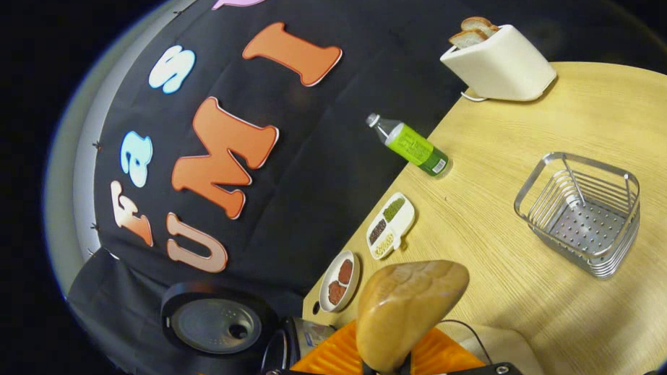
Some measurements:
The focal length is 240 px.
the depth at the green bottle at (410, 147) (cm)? 41.5 centimetres.
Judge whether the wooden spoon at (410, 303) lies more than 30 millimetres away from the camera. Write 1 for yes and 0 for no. 1
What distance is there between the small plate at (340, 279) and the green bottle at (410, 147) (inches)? 17.2 inches.
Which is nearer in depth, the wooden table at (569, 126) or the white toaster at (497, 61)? The wooden table.
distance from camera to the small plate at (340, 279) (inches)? 23.3 inches.
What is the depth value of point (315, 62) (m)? 0.580 metres.
